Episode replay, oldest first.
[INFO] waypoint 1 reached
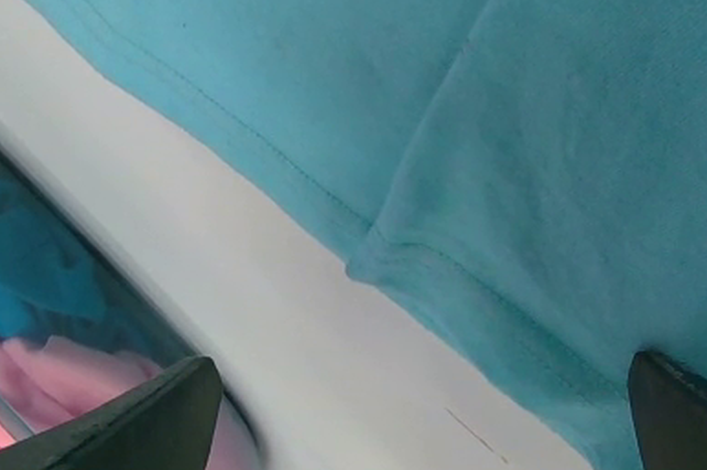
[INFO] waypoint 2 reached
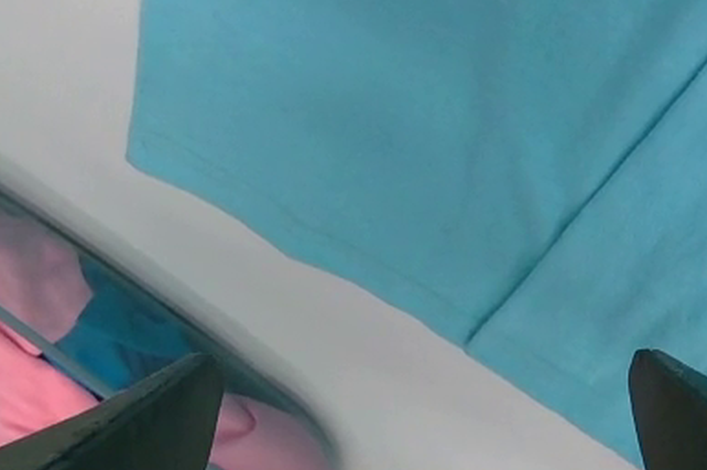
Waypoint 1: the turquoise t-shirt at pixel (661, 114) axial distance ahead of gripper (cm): 1.5
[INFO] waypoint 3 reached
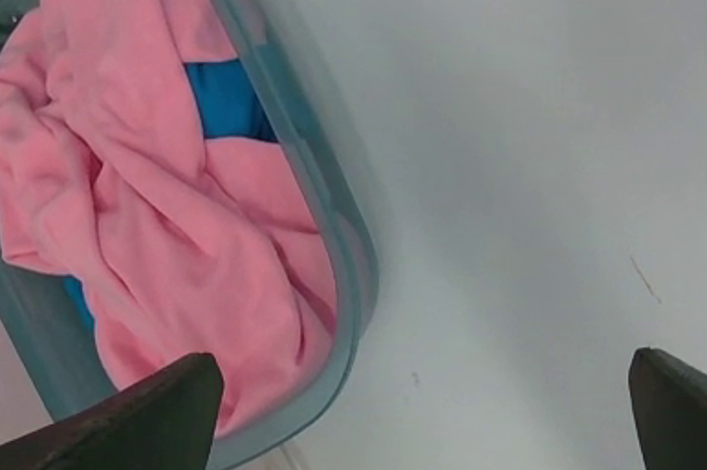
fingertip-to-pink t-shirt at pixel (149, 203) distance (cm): 26.2
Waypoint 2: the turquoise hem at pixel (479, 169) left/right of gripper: right
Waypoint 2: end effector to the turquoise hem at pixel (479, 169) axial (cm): 10.8
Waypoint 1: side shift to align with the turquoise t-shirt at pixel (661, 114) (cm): right by 4.0
